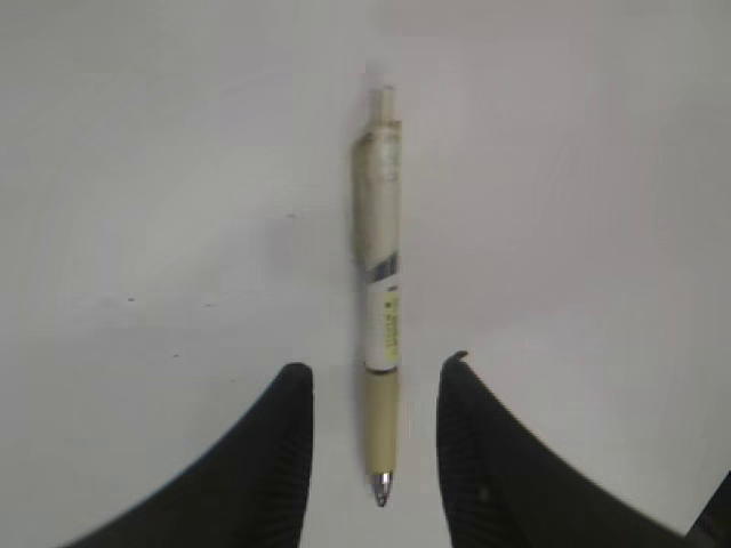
I want to know how far the cream click pen is from the camera. Report lengths in inches. Reply in plain English.
In camera coordinates, the cream click pen has a depth of 7.4 in.
